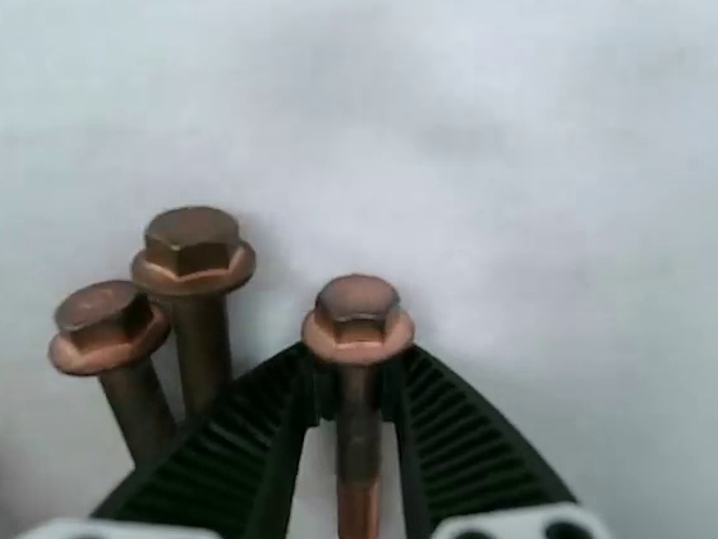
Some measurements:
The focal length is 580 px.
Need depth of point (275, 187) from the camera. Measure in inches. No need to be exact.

4 in

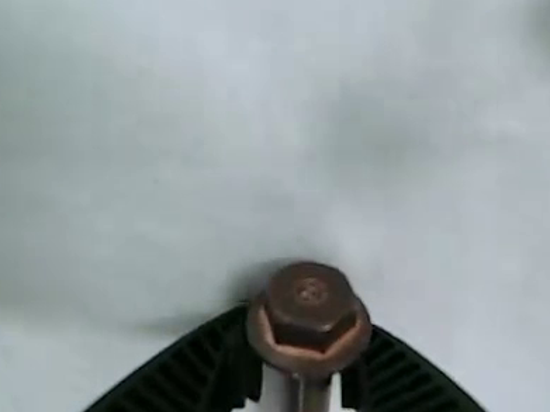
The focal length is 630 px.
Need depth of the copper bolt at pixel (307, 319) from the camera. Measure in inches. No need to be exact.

4 in

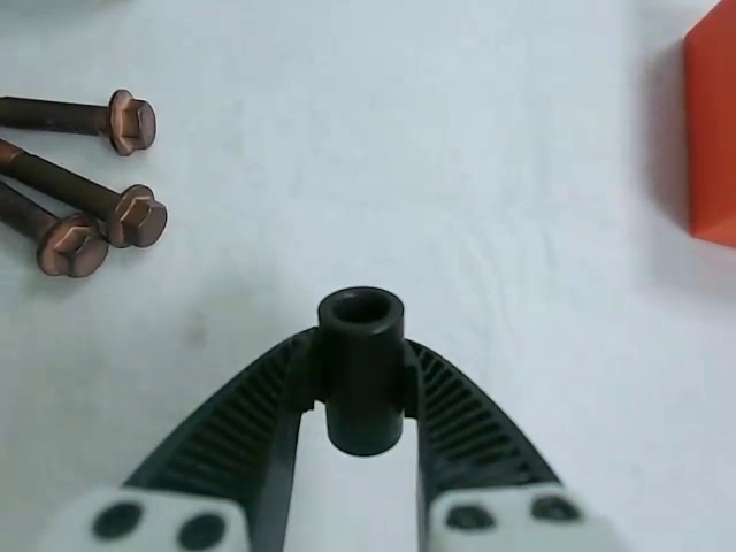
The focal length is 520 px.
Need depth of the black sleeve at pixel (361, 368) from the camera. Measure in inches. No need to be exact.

5 in

